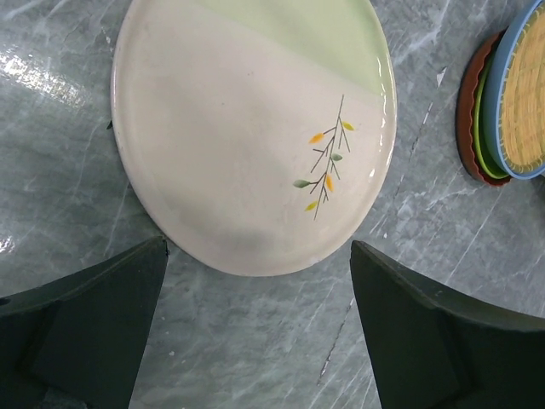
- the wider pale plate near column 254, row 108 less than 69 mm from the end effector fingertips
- no
